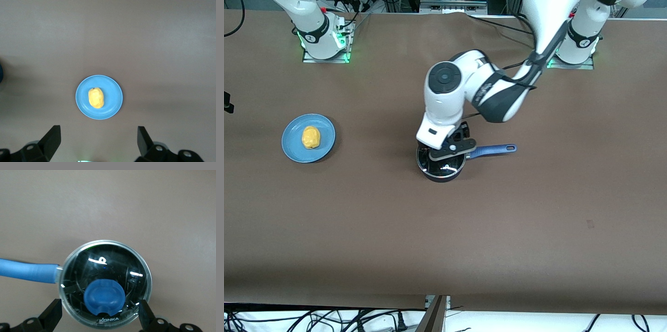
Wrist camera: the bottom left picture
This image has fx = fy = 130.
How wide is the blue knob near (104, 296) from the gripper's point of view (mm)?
around 61 mm
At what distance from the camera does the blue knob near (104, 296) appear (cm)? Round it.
around 19 cm
